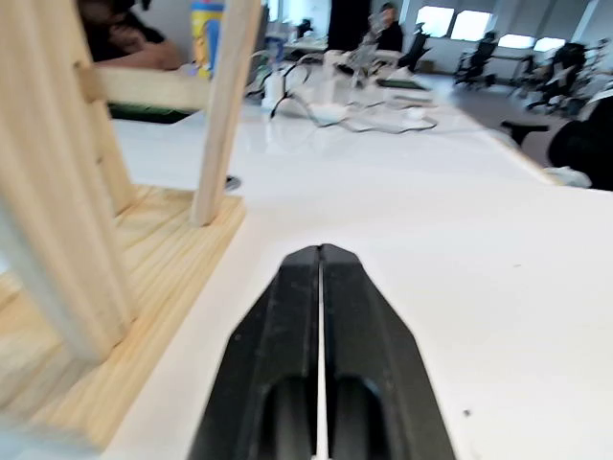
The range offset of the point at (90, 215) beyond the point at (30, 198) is 29 mm.
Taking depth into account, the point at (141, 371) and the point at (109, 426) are 29 mm apart.
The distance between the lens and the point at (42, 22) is 106 mm.
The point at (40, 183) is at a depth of 113 mm.
